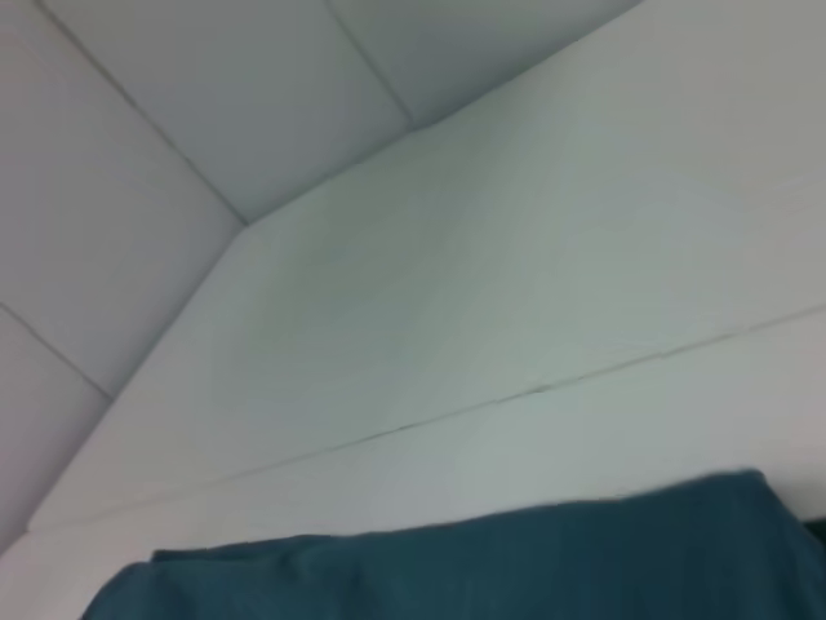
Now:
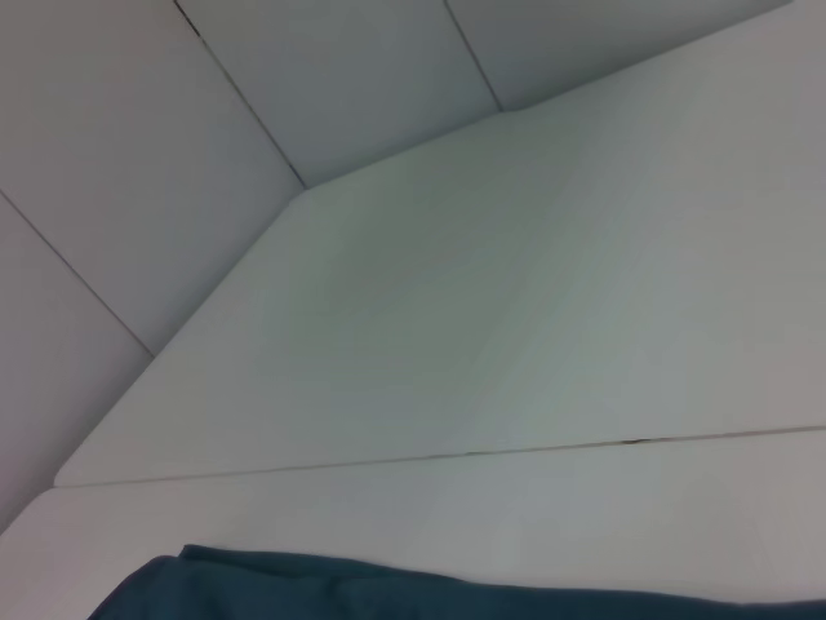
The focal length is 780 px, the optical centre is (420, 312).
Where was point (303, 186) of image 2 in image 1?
[244, 223]
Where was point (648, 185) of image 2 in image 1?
[542, 171]
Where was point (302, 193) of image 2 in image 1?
[243, 230]
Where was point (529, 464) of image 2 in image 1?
[449, 422]
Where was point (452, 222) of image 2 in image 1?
[378, 232]
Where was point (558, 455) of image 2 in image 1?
[472, 409]
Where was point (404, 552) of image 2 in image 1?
[346, 516]
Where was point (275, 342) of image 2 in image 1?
[225, 365]
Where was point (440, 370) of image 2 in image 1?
[372, 359]
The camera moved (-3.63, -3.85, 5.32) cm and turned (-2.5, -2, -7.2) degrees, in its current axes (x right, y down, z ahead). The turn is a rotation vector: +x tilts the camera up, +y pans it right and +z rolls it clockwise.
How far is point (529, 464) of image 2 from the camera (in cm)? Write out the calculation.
Same point in image 1: (449, 422)
Lens distortion: small
Corrected for the turn = (449, 422) rotated by (2.5, 2, 7.2) degrees = (464, 392)
Disparity in y = 392 − 464 = -72 px
Pixels from centre = 392 − 312 = 80 px
Depth = (focal length × move down − pixels from centre × move ahead) / disparity = (780 × (-3.85) − 80 × 5.32) / (-72) = (-3003 − 425.6) / (-72) = -3428.6 / (-72) = 47.6 cm
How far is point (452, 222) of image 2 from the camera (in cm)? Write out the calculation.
Same point in image 1: (378, 232)
Lens distortion: small
Corrected for the turn = (378, 232) rotated by (2.5, 2, 7.2) degrees = (418, 195)
Disparity in x = 418 − 452 = -34 px
Pixels from centre = 418 − 420 = -2 px
Depth = (focal length × move right − pixels from centre × move ahead) / disparity = (780 × (-3.63) − (-2) × 5.32) / (-34) = (-2831.4 − (-10.64)) / (-34) = -2820.76 / (-34) = 83.0 cm
